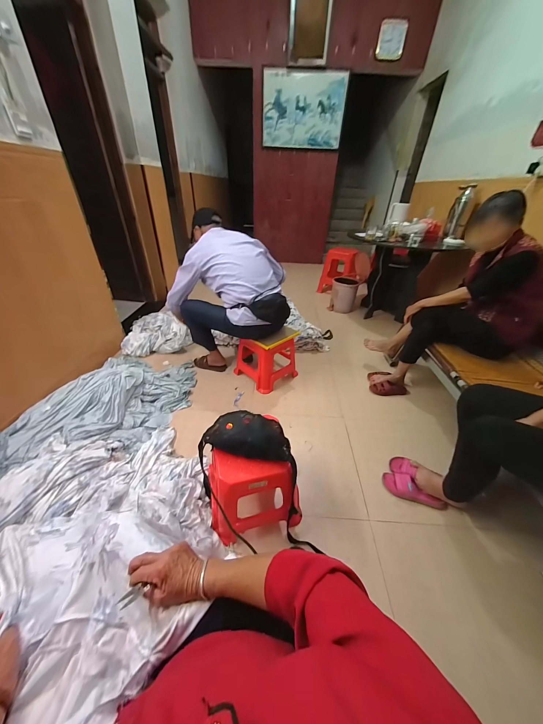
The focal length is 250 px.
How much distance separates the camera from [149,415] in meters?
1.288

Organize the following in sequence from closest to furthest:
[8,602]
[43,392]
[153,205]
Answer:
[8,602]
[43,392]
[153,205]

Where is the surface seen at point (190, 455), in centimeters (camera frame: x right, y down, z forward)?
(-36.3, 42.3, 111.6)

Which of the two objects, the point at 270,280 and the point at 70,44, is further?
the point at 70,44

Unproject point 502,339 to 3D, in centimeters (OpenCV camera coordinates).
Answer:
(116.7, -11.3, 124.9)

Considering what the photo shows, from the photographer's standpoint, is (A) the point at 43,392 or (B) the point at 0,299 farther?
(A) the point at 43,392

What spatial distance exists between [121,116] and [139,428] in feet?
7.565

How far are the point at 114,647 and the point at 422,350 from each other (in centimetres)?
158.6

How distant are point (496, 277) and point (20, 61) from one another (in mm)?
2309

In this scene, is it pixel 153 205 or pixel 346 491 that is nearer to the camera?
pixel 346 491

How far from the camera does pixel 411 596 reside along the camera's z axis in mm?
762

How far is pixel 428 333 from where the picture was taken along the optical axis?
1.357 metres

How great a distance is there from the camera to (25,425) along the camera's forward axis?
1048mm

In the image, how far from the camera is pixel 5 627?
15.93 inches

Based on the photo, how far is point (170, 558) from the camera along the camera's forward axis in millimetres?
414

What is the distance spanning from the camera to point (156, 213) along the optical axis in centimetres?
227.1

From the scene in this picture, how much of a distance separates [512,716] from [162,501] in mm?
1036

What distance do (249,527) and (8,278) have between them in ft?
4.826

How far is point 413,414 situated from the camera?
4.474ft

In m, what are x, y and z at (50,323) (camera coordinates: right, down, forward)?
(-1.181, -0.204, 1.322)

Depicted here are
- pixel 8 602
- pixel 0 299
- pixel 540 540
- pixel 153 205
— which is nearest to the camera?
pixel 8 602

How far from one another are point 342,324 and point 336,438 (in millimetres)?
1294

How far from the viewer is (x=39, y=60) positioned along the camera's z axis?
1467 millimetres
